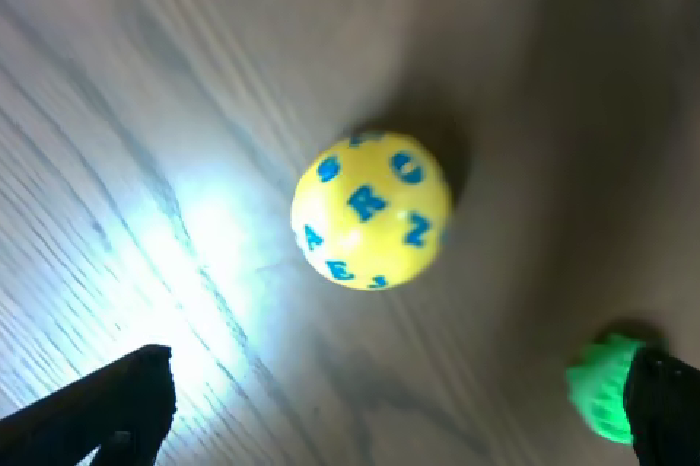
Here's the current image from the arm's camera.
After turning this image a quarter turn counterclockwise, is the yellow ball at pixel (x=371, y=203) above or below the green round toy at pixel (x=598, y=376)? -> below
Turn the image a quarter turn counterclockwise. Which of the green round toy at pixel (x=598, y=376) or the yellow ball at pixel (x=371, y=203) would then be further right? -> the green round toy
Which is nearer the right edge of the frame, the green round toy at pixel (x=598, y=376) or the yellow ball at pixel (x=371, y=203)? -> the green round toy
